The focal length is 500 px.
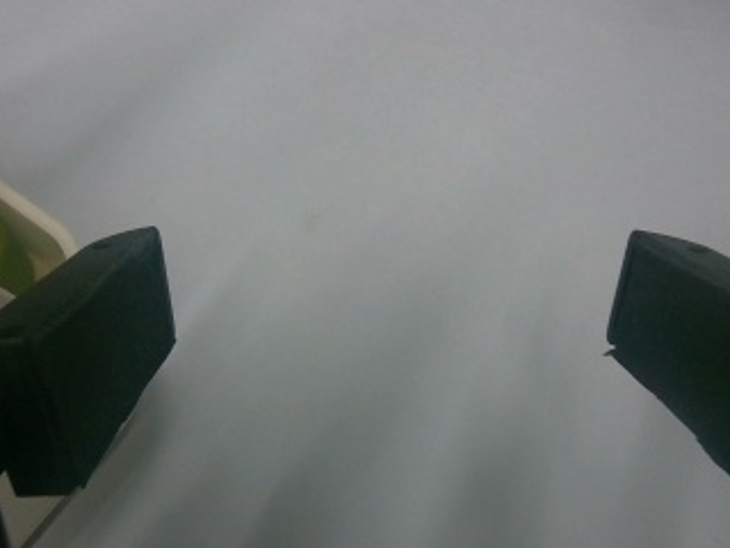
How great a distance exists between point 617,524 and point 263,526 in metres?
0.082

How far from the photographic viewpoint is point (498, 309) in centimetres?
14.5

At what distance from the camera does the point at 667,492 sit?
116 mm

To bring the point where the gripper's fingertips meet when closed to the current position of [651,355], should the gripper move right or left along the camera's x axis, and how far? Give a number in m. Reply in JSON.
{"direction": "right", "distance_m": 0.045}

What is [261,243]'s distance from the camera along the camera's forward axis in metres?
0.165

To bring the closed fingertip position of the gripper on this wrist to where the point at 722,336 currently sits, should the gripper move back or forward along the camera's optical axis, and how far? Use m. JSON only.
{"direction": "back", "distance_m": 0.037}

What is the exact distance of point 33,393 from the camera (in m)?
0.060

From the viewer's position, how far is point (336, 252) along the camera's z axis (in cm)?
16.1

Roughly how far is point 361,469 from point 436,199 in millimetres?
91

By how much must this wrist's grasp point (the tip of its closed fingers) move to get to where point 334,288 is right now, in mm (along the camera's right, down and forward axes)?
(-13, 9, 46)

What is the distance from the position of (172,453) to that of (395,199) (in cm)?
10.4

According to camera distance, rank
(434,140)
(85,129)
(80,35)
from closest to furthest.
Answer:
(434,140) → (85,129) → (80,35)

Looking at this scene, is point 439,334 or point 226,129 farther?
point 226,129

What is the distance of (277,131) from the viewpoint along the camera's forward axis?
196 millimetres

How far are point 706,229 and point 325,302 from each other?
12.2 centimetres

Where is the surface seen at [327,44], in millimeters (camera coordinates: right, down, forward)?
(-17, -105, 227)

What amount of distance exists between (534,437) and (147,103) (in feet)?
0.656

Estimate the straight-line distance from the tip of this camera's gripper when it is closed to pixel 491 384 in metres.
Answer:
0.052

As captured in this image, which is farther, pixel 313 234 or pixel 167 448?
pixel 313 234

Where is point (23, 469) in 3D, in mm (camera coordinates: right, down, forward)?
(-44, 25, 63)

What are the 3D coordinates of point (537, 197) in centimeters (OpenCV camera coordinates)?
(5.8, -2.6, 16.8)

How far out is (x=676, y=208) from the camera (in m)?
0.161

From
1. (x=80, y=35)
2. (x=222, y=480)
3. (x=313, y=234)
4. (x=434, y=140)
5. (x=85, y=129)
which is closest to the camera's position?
(x=222, y=480)

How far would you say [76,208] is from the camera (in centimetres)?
18.1

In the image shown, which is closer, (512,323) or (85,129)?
(512,323)

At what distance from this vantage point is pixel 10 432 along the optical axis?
62mm

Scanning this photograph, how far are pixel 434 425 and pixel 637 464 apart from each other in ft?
0.161
